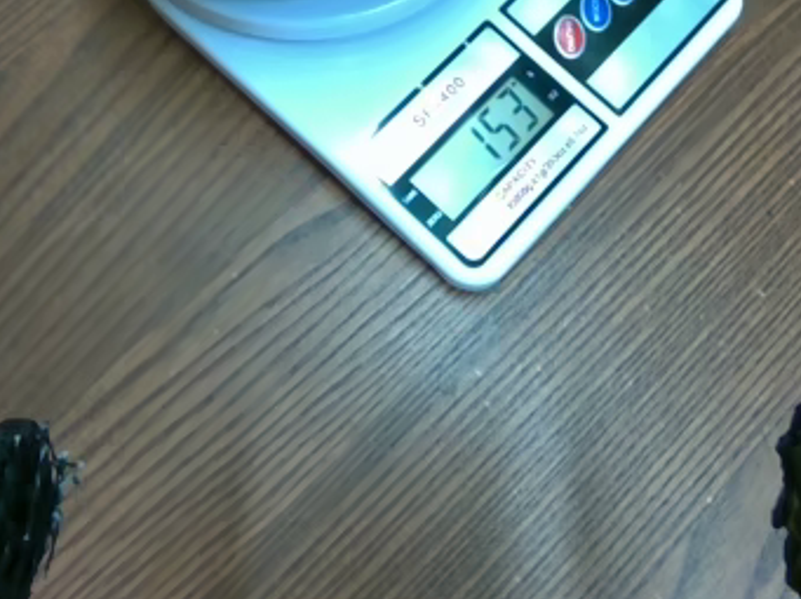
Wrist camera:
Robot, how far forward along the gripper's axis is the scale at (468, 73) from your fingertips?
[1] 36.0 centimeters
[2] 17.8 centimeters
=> [2]
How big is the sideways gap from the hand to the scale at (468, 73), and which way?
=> right by 1.4 centimeters
